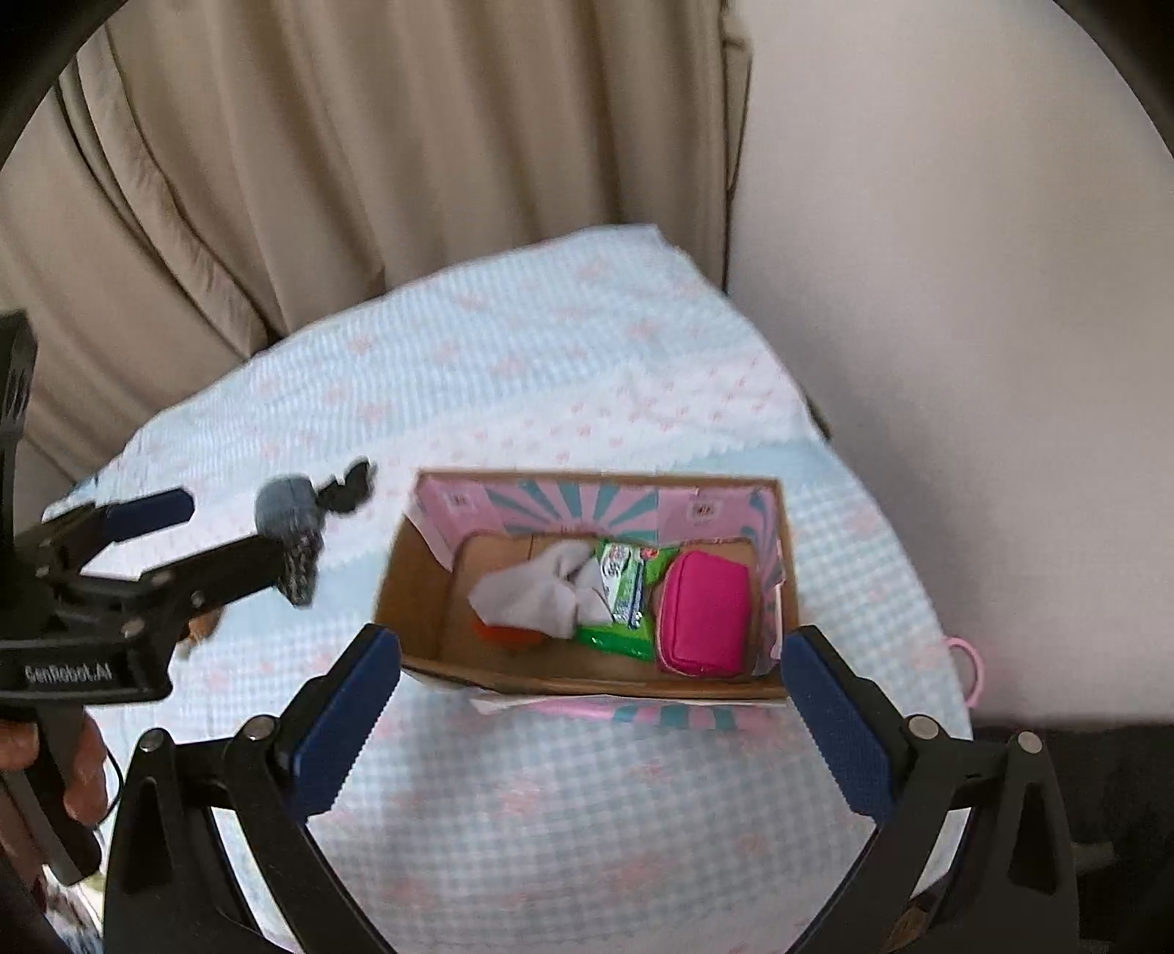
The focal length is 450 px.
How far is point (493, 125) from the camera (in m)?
0.597
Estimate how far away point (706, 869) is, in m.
0.270
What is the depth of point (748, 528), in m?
0.400
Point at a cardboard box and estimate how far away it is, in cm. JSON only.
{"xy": [470, 525], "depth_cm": 44.8}
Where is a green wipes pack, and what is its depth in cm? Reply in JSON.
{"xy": [629, 568], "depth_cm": 39.4}
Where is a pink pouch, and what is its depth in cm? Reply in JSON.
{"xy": [703, 621], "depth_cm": 34.8}
